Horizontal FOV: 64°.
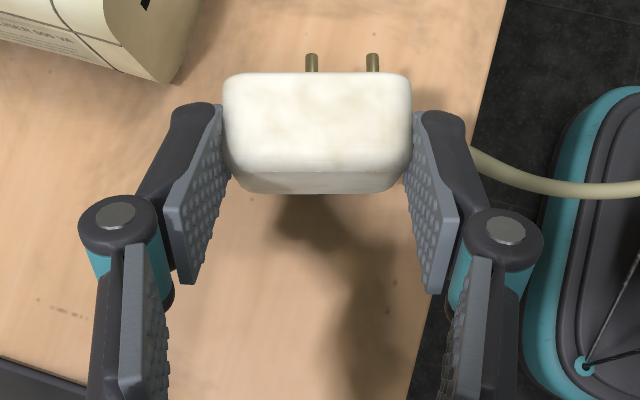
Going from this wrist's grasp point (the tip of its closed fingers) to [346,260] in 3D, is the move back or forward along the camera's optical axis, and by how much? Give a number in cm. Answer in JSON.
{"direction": "forward", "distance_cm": 5.7}

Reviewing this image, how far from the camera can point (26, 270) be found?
0.20 metres

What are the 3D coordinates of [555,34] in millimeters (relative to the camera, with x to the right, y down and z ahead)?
(449, -315, 981)

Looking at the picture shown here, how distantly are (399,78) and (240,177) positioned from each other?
0.05 metres

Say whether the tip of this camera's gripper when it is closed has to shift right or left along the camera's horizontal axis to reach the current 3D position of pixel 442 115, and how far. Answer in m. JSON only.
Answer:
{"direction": "right", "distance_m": 0.033}

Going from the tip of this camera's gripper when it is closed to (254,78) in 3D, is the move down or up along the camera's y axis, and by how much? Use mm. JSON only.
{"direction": "up", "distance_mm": 24}

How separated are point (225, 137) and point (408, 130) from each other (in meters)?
0.05

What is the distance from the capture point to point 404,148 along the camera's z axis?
13.3 centimetres

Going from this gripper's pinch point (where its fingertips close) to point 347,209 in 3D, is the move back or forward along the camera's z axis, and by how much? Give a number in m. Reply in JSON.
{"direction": "forward", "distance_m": 0.060}

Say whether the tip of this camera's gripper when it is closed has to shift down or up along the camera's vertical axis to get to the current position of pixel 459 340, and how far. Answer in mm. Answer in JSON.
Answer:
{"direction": "down", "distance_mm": 31}

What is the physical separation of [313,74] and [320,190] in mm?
40

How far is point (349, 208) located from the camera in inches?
7.72

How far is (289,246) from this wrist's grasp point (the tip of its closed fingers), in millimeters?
65

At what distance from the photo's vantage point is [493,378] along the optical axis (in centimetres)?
7.7

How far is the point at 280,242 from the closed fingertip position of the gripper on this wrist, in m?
0.07

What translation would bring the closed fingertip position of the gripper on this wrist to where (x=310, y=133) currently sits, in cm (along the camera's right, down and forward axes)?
(-0.1, -0.9, -0.4)

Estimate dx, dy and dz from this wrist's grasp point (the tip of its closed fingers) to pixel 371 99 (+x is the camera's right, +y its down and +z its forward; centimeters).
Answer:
(1.4, -1.8, -0.3)

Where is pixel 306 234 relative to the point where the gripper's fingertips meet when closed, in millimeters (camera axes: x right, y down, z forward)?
(-4, 21, 59)

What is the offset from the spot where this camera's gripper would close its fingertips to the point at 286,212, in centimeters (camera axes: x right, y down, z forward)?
(-1.2, 1.2, 6.2)

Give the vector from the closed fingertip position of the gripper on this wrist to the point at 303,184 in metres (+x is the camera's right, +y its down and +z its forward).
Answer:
(-0.004, 0.003, 0.016)
